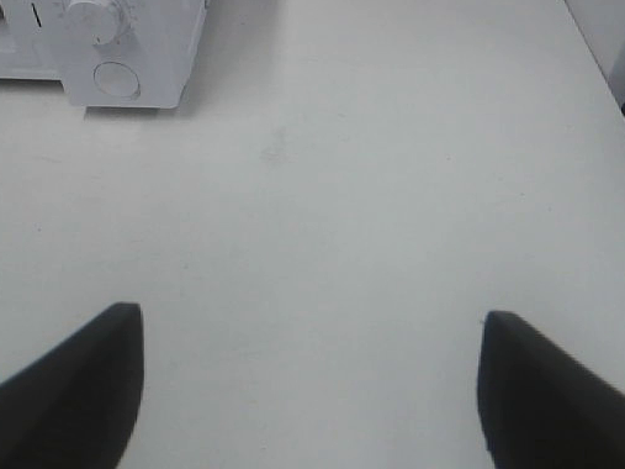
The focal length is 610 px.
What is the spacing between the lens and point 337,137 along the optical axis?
520 millimetres

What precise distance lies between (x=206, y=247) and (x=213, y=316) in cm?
5.8

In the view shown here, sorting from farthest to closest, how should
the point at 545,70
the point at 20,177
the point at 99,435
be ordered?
the point at 545,70 → the point at 20,177 → the point at 99,435

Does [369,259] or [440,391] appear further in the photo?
[369,259]

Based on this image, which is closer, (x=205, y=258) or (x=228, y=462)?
(x=228, y=462)

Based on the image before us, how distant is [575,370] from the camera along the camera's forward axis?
98mm

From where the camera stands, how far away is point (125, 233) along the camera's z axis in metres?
0.45

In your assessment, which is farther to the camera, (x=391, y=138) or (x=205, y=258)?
(x=391, y=138)

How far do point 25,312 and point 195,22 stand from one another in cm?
29.7

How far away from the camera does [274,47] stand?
0.60 meters

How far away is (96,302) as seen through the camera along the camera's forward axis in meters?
0.42

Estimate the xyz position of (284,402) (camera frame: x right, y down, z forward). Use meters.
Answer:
(-0.017, 0.099, 0.374)

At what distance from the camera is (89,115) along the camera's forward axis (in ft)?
1.76

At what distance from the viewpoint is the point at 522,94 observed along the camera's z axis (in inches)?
21.90

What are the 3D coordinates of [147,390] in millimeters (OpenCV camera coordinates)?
(-99, 93, 380)

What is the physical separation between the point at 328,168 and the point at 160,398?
21.7 centimetres

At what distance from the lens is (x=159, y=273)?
43.1 cm

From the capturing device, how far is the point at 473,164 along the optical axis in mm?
499

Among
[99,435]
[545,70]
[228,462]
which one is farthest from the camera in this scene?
[545,70]

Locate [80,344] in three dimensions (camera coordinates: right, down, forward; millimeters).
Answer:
(-36, 17, 98)

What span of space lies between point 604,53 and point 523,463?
1.870ft

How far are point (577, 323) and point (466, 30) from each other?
1.124 ft

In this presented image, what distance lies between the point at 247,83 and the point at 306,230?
0.604 ft
